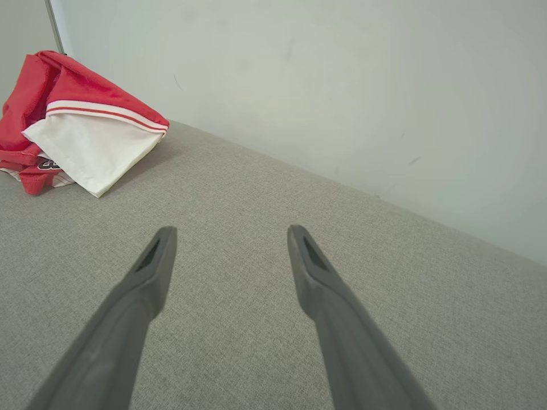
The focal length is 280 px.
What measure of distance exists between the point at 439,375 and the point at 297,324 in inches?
3.84

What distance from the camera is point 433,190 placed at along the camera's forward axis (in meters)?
0.496

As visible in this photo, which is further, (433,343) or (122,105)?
(122,105)

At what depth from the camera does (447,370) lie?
0.198 m

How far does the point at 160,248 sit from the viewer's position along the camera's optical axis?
8.7 centimetres

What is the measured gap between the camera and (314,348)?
0.646 ft

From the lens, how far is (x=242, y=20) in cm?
52.4

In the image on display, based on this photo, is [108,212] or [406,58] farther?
[406,58]

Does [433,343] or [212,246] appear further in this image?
[212,246]

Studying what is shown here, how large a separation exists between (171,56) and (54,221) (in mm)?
543

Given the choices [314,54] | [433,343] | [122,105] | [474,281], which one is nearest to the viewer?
[433,343]

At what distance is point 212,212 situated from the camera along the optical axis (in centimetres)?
29.5

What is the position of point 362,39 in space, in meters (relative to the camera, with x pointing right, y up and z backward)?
(0.137, 0.257, -0.445)

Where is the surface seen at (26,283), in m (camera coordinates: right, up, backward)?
(-0.209, -0.068, -0.210)

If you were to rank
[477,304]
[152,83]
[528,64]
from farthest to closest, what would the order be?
[152,83] > [528,64] > [477,304]

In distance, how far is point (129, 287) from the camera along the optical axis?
0.072m

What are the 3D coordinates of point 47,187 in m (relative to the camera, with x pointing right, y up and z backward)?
(-0.276, 0.021, -0.308)

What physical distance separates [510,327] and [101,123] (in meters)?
0.455

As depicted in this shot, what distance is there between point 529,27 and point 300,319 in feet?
1.435

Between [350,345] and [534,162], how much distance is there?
1.617ft

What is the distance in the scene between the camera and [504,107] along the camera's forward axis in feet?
1.314

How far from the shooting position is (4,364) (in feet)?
0.548

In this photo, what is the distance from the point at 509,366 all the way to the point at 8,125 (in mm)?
530
